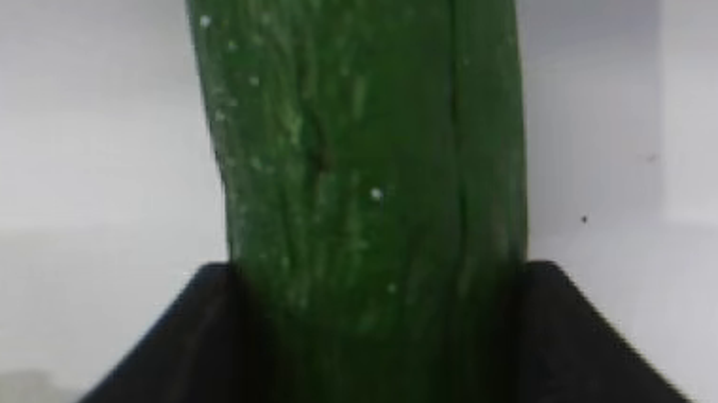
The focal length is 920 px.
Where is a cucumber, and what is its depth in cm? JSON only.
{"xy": [352, 91], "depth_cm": 9.8}
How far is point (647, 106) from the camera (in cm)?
14.7
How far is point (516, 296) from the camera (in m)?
0.110
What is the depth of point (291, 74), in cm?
9.8
